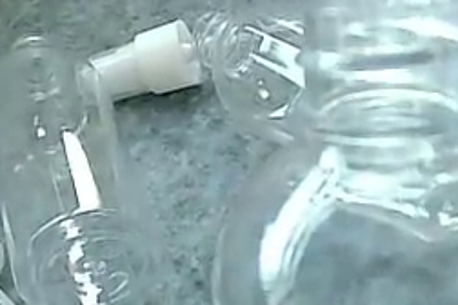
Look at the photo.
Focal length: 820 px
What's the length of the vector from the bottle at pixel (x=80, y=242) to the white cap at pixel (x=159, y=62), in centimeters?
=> 7.1 centimeters
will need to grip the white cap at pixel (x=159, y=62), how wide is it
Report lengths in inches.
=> 0.8 inches
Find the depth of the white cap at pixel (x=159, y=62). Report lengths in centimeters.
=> 28.9 centimeters
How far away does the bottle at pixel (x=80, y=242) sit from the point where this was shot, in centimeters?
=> 26.5 centimeters
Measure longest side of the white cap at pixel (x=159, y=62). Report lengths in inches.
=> 1.4 inches
